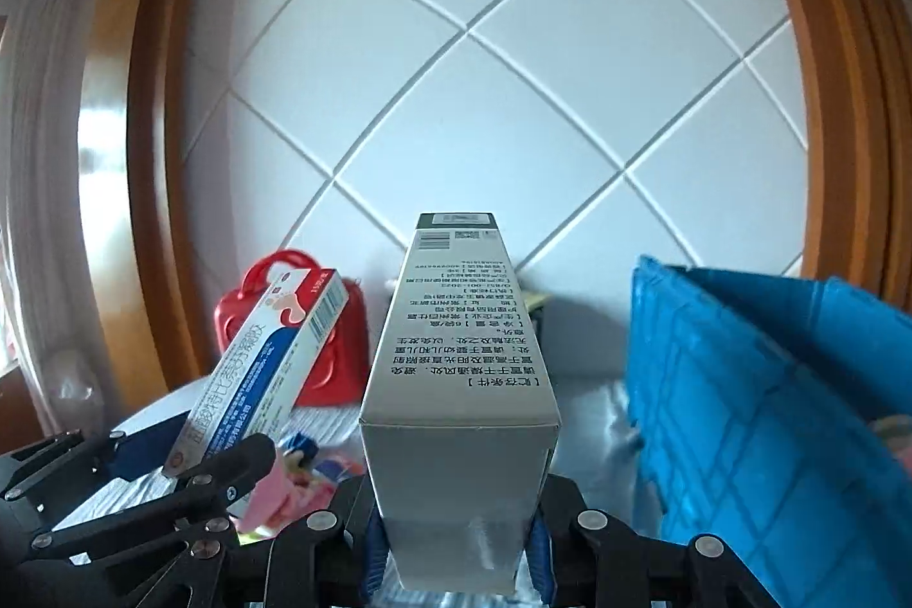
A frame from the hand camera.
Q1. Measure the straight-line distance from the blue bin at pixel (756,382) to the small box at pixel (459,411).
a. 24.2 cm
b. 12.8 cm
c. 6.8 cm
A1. a

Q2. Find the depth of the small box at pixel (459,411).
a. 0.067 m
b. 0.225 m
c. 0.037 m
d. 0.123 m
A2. a

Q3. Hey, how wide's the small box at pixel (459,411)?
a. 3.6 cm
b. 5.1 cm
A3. a

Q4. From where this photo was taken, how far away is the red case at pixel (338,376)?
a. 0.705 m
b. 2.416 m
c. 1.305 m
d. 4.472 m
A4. a

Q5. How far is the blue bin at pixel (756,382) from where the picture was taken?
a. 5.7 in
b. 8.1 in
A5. b

